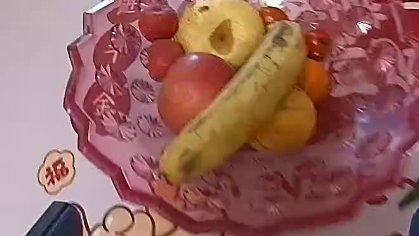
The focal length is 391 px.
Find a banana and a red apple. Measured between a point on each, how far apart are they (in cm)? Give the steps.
Banana: at (238, 104), depth: about 23.2 cm
Red apple: at (190, 88), depth: about 26.3 cm
Offset across the image: about 3.4 cm
Depth offset = 26.3 - 23.2 = 3.1 cm
Straight-line distance = sqrt(offset across the image^2 + depth offset^2) = sqrt(3.4^2 + 3.1^2) = 4.6 cm
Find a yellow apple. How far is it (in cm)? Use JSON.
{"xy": [219, 31], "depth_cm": 30.8}
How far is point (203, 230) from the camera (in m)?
0.21
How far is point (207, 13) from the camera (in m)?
0.30
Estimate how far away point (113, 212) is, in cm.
28.1
